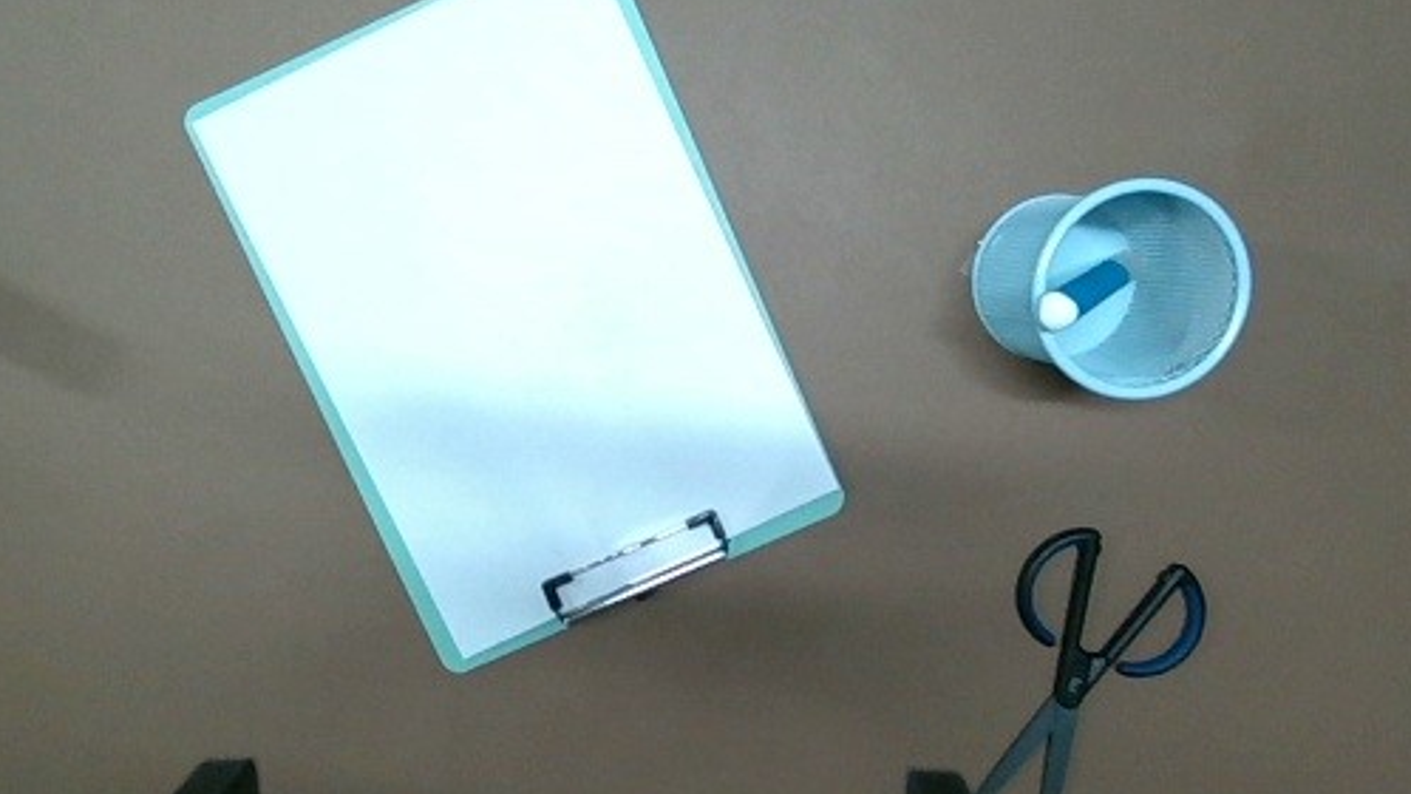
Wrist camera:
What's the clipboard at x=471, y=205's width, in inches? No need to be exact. For the clipboard at x=471, y=205, the width is 9 in.
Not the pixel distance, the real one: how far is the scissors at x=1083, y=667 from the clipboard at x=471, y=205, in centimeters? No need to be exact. A string stretched from the scissors at x=1083, y=667 to the clipboard at x=471, y=205 would measure 39 cm.
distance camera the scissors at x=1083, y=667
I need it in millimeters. In camera coordinates, the scissors at x=1083, y=667 has a depth of 557 mm.
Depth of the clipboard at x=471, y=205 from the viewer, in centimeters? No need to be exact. The clipboard at x=471, y=205 has a depth from the camera of 53 cm.
